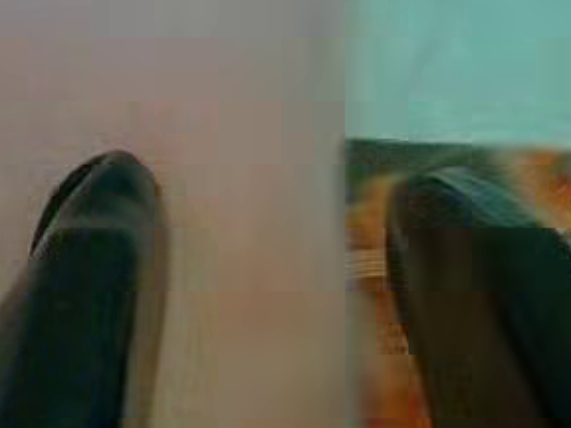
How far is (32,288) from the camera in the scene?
0.07 metres

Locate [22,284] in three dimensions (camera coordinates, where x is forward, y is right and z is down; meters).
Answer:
(0.071, -0.023, 0.006)

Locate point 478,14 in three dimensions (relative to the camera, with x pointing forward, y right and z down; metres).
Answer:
(0.378, 0.089, -0.092)

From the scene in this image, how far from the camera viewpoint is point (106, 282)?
0.07 metres

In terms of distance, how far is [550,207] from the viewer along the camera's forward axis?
28.2cm

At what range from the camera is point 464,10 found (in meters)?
0.38

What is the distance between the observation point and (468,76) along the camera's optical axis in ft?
1.13

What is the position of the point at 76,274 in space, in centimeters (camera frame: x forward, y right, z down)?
(7.0, -1.8, 0.5)

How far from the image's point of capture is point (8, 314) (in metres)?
0.07

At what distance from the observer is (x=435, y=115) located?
321 mm

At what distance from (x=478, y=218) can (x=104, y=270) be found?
37 millimetres

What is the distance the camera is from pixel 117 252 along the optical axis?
74 mm

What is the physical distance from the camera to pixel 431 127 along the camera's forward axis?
31.5cm

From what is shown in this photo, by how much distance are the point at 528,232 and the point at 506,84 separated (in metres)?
0.28
